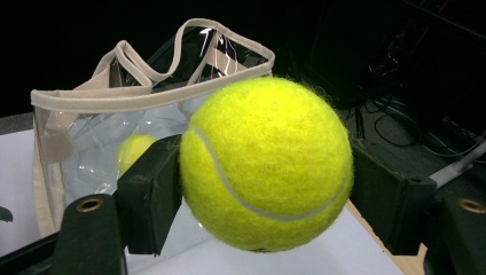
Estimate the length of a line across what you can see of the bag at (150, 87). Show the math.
Real size: about 28.0 cm
Endpoints: (33, 168), (232, 32)
Size in pixels = sqrt((232 - 33)^2 + (168 - 32)^2) = 241 px
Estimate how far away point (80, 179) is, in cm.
34.5
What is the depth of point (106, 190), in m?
0.34
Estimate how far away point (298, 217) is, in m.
0.07
